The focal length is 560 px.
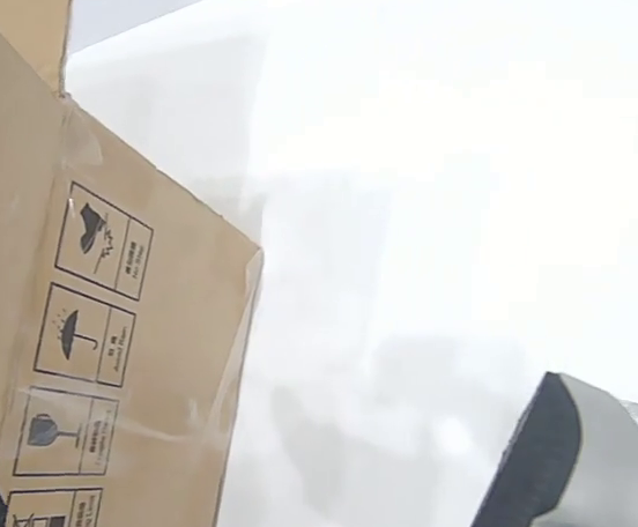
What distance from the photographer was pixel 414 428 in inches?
11.05

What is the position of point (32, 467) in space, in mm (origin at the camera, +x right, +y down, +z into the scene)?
(-106, 76, 189)

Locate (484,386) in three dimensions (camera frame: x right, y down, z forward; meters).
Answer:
(0.080, 0.064, 0.274)

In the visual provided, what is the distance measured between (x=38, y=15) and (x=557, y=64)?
0.807ft

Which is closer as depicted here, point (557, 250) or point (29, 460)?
point (29, 460)

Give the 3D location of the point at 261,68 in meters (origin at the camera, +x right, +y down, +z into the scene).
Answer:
(-0.039, -0.122, 0.387)

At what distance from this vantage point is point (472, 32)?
1.100ft

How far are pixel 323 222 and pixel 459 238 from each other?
0.079 m

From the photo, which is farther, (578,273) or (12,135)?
(578,273)

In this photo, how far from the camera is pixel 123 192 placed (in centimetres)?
23.4

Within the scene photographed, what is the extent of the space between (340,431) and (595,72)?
22.6 cm

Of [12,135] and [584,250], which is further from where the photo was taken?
[584,250]

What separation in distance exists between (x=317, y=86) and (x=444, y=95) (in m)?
0.080

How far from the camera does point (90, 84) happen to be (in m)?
0.445

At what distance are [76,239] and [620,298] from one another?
0.238 metres

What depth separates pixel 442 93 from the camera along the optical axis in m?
0.331

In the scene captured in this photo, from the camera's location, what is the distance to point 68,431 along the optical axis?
8.11 inches

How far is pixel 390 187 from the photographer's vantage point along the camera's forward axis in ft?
1.071

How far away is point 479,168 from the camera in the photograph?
31.0 centimetres

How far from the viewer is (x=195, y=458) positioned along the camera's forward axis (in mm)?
287

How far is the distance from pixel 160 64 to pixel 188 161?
8.8cm
